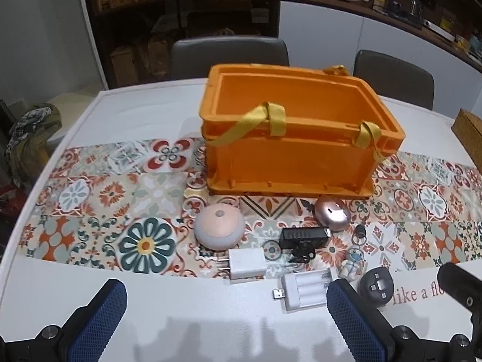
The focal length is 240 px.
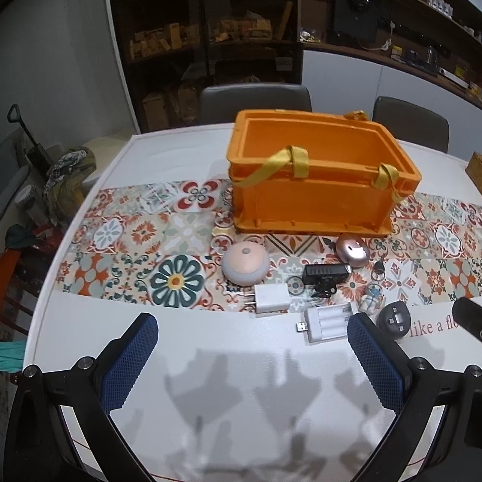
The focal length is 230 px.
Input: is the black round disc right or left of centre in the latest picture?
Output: right
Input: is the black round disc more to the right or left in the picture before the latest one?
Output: right
